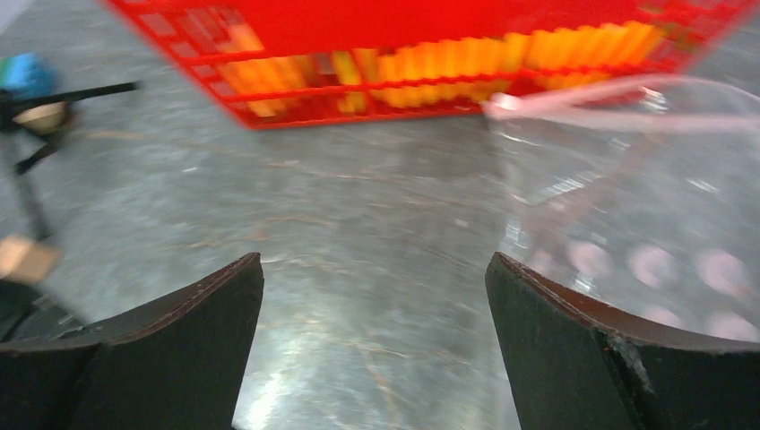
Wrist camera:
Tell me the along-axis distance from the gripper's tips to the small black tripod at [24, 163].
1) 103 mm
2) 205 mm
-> 2)
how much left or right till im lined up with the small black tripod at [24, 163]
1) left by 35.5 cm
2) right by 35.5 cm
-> 1)
